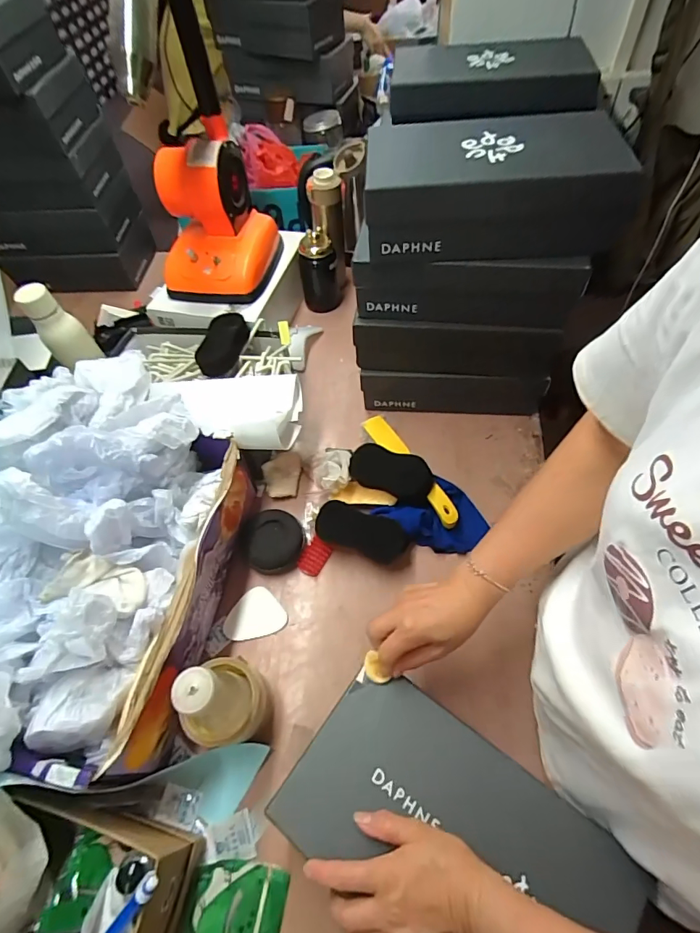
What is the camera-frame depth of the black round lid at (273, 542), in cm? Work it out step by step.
Edge pixels: (273, 508), (273, 575)
True size across the line of sight ≈ 9.7 cm
Size in pixels = 575 - 508 = 67 px
Focal length ≈ 440 px
Depth = focal length * true size / size in pixels = 440 * 9.7 / 67 = 63.7 cm
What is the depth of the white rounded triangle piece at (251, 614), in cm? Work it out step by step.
Edge pixels: (227, 638), (277, 599)
True size across the line of sight ≈ 8.8 cm
Size in pixels = sqrt((277 - 227)^2 + (638 - 599)^2) = 63 px
Depth = focal length * true size / size in pixels = 440 * 8.8 / 63 = 61.5 cm
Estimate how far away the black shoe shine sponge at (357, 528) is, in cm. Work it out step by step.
Edge pixels: (316, 516), (408, 551)
True size across the line of sight ≈ 14.1 cm
Size in pixels = sqrt((408 - 316)^2 + (551 - 516)^2) = 98 px
Depth = focal length * true size / size in pixels = 440 * 14.1 / 98 = 63.3 cm
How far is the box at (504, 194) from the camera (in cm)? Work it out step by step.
Edge pixels: (365, 189), (643, 180)
True size across the line of sight ≈ 34.9 cm
Size in pixels = sqrt((643 - 365)^2 + (189 - 180)^2) = 278 px
Depth = focal length * true size / size in pixels = 440 * 34.9 / 278 = 55.2 cm
